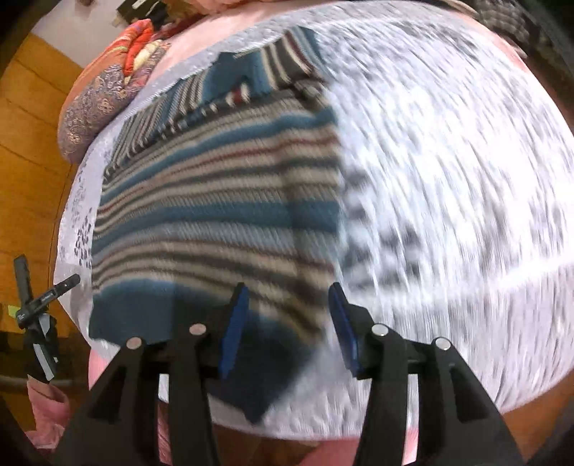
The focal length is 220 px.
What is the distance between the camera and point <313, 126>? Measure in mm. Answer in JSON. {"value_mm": 193}
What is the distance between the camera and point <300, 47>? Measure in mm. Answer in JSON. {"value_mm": 214}
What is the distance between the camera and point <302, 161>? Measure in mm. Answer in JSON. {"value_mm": 185}
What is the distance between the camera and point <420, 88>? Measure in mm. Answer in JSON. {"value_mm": 167}
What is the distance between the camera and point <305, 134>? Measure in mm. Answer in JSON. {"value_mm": 192}
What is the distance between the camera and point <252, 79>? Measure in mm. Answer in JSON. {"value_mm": 248}
